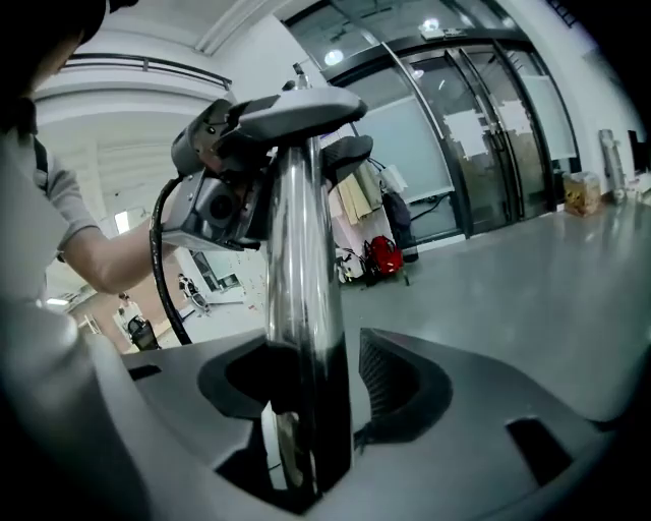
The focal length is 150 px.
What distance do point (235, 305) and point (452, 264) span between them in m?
4.71

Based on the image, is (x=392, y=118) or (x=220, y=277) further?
(x=220, y=277)

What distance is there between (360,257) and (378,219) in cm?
49.4

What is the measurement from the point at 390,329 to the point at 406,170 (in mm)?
1796

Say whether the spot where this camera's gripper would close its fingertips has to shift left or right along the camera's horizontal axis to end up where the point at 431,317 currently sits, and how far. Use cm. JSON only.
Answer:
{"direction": "right", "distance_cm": 81.2}

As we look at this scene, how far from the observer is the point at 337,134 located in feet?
4.69

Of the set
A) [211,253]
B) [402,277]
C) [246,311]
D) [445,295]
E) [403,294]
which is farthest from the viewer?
[211,253]

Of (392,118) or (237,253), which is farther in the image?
(237,253)

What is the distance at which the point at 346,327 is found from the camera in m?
1.28

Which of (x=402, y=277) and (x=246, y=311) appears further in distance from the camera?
(x=246, y=311)

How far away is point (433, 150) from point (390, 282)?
5.568ft

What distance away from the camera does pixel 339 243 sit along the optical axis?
180.0cm

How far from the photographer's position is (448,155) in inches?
51.14

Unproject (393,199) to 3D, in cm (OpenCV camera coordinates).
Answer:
(63.2, -49.2, 126.2)

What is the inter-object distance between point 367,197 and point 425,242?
3.952 feet

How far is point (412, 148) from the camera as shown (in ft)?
4.88

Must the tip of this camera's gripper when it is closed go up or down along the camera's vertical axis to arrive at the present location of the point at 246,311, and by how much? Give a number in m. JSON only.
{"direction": "down", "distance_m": 1.242}

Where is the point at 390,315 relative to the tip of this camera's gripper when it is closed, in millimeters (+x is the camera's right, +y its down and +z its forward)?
(573, 461, 1071)

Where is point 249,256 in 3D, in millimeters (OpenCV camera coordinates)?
(-1090, 32, 2173)

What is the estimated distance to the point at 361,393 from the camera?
0.69 m

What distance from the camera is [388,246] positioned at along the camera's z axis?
1.48 m

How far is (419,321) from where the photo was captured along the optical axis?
0.98m

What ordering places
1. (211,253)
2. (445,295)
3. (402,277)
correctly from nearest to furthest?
(445,295) < (402,277) < (211,253)

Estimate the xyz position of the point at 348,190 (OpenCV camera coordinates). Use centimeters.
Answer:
(21.0, -52.1, 118.7)

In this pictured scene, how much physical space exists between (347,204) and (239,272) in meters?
2.13

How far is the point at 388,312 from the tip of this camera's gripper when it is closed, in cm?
133.2

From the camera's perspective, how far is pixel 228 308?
12.509 ft
